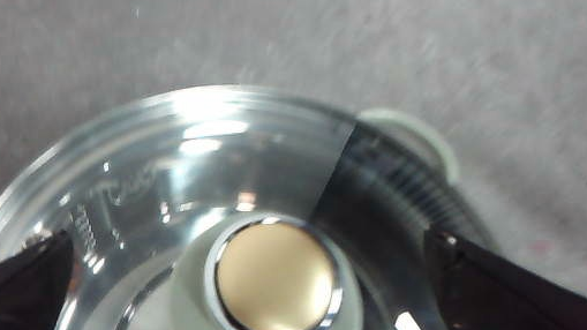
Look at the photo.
### How far should the end effector advance along its axis to be level with the lid @ x=159, y=173?
13.7cm

### What is the Euclidean distance from the gripper fingertips to the knob @ x=269, y=306?
4.7cm

### Could you tell me how far to the left or right the lid @ x=159, y=173 is from the fingers?
4.7cm to the left

